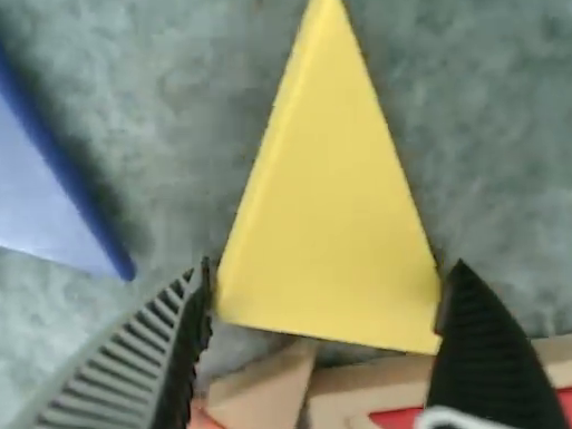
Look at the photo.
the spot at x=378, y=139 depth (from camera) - 10.3 cm
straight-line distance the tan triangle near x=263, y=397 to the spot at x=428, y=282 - 5.0 cm
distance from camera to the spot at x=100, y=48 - 9.6 cm
